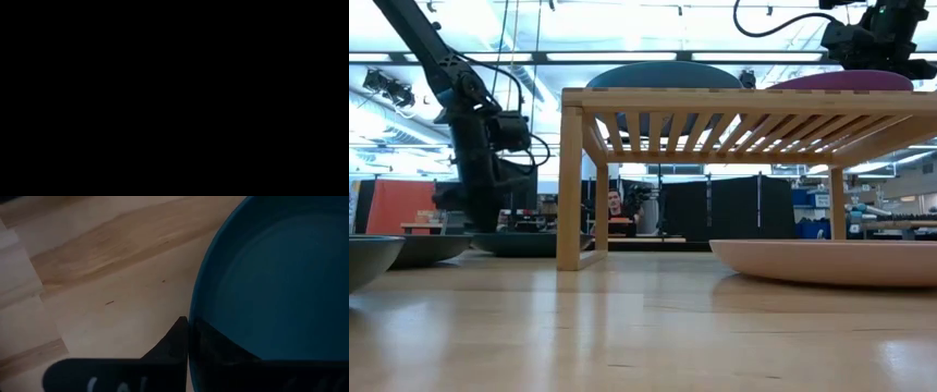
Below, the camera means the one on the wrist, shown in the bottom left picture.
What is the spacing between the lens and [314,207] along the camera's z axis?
0.378ft

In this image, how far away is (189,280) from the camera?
12.2 cm

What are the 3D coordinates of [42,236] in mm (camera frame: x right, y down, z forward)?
(-87, -39, 113)

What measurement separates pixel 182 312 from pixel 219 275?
36 millimetres

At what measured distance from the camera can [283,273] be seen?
12.2cm

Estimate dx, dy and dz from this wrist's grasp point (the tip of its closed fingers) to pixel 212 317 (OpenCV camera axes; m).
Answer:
(0.014, -0.005, 0.008)

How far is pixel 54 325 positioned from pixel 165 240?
0.095 meters

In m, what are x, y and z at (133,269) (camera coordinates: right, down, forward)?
(-0.029, -0.018, 0.119)

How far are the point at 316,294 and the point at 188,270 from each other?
0.313ft

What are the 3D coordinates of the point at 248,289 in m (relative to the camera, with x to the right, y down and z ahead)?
(0.049, -0.004, 0.120)

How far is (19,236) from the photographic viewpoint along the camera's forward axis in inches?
4.41

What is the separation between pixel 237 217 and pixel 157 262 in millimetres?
56

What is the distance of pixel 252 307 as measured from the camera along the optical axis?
122mm

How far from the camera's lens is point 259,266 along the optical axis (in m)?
0.119

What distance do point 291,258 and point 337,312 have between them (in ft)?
0.191

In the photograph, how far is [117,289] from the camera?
0.119 m

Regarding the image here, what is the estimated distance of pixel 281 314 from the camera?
126mm

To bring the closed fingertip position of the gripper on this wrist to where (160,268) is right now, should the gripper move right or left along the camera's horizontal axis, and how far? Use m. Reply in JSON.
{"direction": "left", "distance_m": 0.021}

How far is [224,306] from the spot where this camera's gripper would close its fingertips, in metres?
0.027

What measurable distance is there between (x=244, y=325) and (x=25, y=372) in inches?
6.04

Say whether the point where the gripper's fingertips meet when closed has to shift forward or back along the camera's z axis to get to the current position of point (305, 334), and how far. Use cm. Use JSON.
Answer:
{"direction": "forward", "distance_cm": 2.1}

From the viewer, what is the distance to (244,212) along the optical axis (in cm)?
10.2
